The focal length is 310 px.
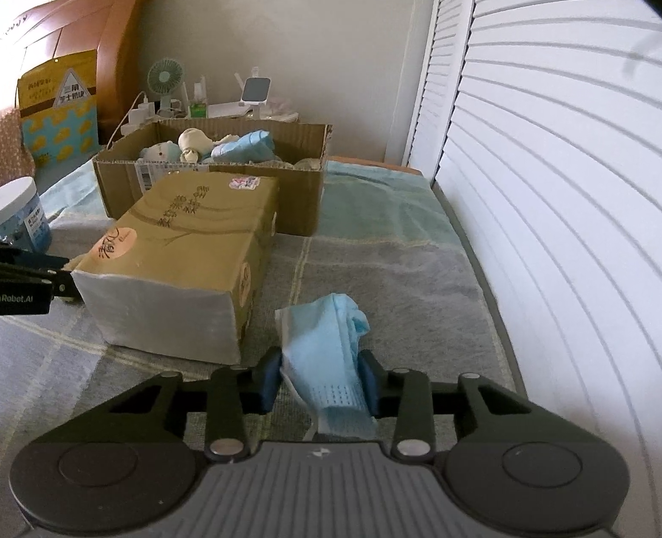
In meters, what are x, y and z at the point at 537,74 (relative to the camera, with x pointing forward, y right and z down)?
(0.187, 0.176, -0.166)

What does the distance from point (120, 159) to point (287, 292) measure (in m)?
0.240

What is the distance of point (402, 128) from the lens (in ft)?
2.881

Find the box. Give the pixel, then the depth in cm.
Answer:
(179,262), 14.0 cm

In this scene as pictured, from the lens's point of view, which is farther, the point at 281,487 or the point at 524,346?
the point at 524,346

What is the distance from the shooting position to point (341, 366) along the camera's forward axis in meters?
0.116

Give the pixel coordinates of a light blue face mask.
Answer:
[327, 351]

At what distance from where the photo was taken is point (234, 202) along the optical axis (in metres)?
0.188

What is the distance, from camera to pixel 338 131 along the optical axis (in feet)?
3.018

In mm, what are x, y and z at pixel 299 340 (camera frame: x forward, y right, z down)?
(128, -13, 30)

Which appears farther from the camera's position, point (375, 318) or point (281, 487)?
point (375, 318)

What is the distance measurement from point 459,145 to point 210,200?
1.103 ft

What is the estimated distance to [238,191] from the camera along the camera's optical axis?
0.661 ft

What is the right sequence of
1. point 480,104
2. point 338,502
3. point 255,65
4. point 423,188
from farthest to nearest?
point 255,65
point 423,188
point 480,104
point 338,502

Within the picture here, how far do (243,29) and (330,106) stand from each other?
37.5 cm

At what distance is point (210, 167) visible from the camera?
0.762 feet

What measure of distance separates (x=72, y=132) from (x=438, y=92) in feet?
3.124

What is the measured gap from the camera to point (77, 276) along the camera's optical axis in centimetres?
12.7

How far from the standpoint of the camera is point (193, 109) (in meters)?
0.686
